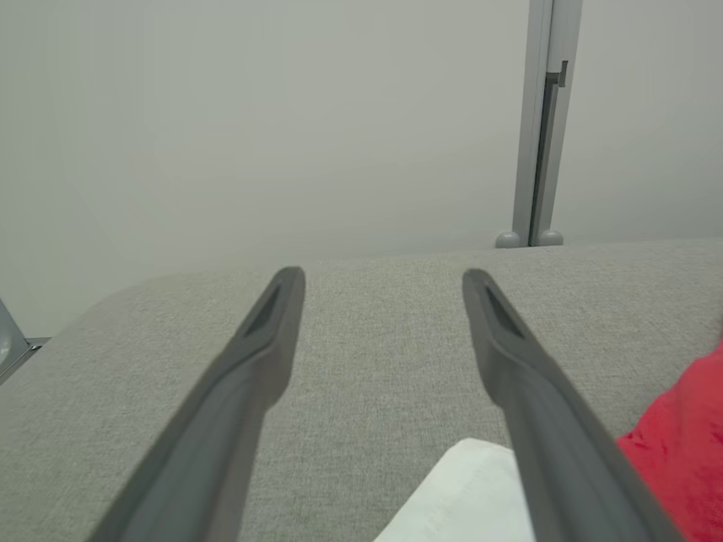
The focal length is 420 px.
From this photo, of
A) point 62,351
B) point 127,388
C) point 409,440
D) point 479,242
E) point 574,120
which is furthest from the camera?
point 479,242

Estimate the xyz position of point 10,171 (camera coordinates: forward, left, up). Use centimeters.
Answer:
(69.3, 57.1, 16.3)

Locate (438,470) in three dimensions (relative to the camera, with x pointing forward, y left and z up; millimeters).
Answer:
(197, -37, -95)

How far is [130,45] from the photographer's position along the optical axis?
22.51 inches

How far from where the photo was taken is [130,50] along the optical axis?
0.58 meters

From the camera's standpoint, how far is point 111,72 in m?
0.59

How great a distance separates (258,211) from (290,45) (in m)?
0.26

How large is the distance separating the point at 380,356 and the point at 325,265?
0.523 feet

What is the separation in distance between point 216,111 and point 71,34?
214mm

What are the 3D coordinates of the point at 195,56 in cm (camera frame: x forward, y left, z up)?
(57.3, 23.0, 30.0)

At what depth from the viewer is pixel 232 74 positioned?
0.58 metres

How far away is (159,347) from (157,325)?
0.04 meters

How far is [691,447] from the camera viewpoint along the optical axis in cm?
15.6

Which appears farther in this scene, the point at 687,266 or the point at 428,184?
the point at 428,184

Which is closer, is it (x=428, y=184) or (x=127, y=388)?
(x=127, y=388)

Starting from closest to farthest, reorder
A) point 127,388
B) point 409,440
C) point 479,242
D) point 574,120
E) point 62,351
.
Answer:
point 409,440 → point 127,388 → point 62,351 → point 574,120 → point 479,242

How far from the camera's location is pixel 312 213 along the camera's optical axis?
0.69 metres

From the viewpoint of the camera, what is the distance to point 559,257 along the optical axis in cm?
36.6

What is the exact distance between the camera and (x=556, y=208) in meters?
0.65

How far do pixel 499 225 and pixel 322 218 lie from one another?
296 mm

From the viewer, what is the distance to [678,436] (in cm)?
16.4

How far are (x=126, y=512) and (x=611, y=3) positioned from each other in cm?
67.7

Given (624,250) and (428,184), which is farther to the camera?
(428,184)
